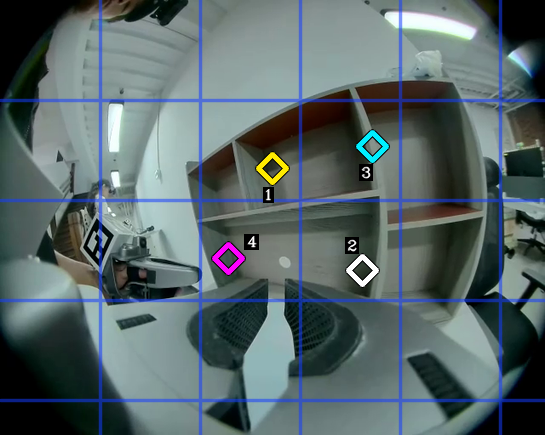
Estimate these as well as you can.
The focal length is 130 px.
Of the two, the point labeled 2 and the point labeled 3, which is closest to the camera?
The point labeled 3.
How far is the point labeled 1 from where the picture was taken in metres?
0.430 metres.
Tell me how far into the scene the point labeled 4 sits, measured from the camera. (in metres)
0.617 metres.
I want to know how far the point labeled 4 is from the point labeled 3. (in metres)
0.686 metres.
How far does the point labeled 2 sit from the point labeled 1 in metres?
0.451 metres.
